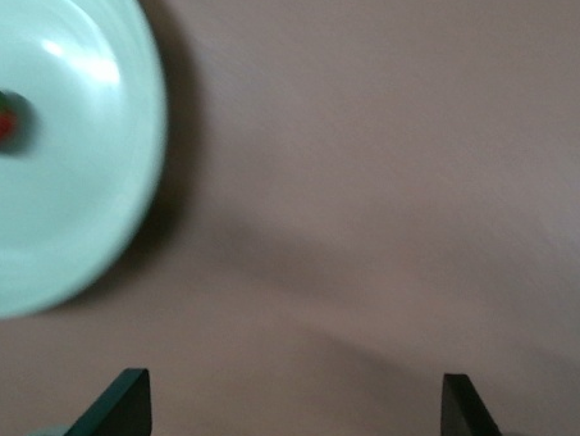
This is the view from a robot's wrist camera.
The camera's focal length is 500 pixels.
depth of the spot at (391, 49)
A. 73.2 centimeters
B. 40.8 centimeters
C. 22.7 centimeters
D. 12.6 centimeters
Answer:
C. 22.7 centimeters
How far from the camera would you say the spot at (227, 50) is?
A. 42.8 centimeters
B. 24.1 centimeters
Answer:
B. 24.1 centimeters
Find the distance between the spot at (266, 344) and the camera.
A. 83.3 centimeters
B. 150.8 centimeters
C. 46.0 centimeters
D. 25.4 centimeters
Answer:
D. 25.4 centimeters
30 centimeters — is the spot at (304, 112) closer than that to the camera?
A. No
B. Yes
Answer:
B. Yes
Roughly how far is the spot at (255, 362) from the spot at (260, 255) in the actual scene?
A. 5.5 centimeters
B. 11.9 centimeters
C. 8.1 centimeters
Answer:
A. 5.5 centimeters
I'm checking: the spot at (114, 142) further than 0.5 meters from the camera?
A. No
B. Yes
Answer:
A. No
